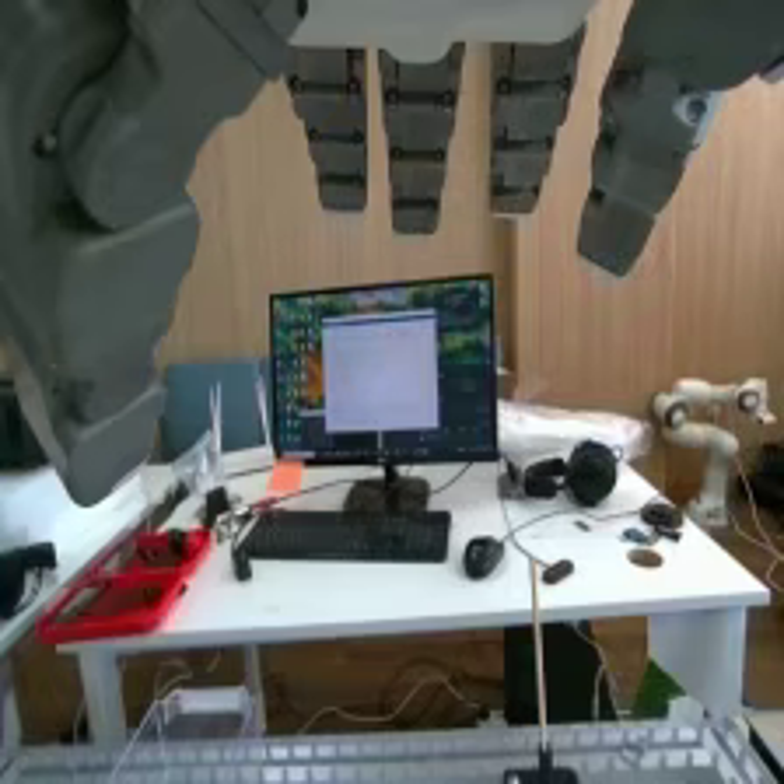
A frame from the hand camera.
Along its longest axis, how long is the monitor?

21.2 inches

